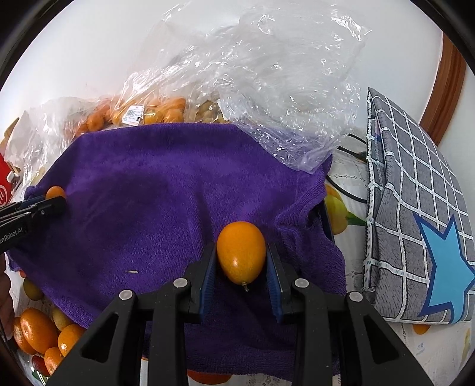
Input: Planning a pinch grasp: is the egg-shaped orange fruit @ x=241, y=243 narrower than the 1.8 inches finger gap? Write 1 for yes and 0 for no.
Output: 1
Input: How far into the scene is the egg-shaped orange fruit @ x=241, y=243, counting from the camera?
Output: Roughly 4.1 inches.
Input: Say the depth of the towel @ x=152, y=193.
Output: Roughly 6.4 inches.
